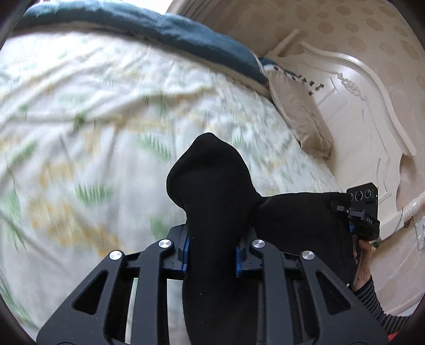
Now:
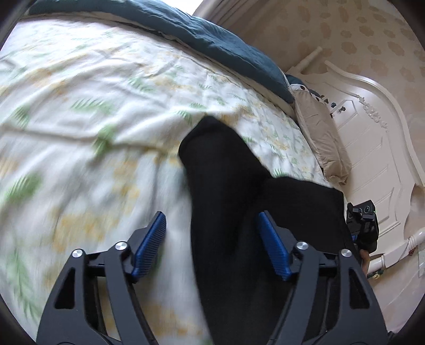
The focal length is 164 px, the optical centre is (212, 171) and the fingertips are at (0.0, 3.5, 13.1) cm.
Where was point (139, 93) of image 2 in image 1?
[108, 85]
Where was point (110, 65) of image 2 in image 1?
[86, 67]
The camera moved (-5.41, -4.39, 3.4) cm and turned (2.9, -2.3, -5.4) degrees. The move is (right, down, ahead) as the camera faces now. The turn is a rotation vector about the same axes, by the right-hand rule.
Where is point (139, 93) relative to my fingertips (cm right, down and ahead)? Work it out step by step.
Same point in image 1: (108, 85)
Lens distortion: too large to triangulate
Depth by eye ≈ 17.7 cm
Right of the camera ≈ -9.3 cm
Down from the camera ≈ -10.1 cm
Offset = (right, down, depth) - fingertips = (-9.3, -10.1, 17.7) - (0.0, 3.5, 13.1) = (-9.3, -13.6, 4.6) cm
Would the fingertips close on that exact spot? no
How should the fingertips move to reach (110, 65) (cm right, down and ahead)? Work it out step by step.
Same point in image 1: (86, 67)
Lens distortion: too large to triangulate
Depth by eye ≈ 16.8 cm
Right of the camera ≈ -14.9 cm
Down from the camera ≈ -15.7 cm
Offset = (right, down, depth) - fingertips = (-14.9, -15.7, 16.8) - (0.0, 3.5, 13.1) = (-14.9, -19.2, 3.7) cm
Would the fingertips close on that exact spot? no
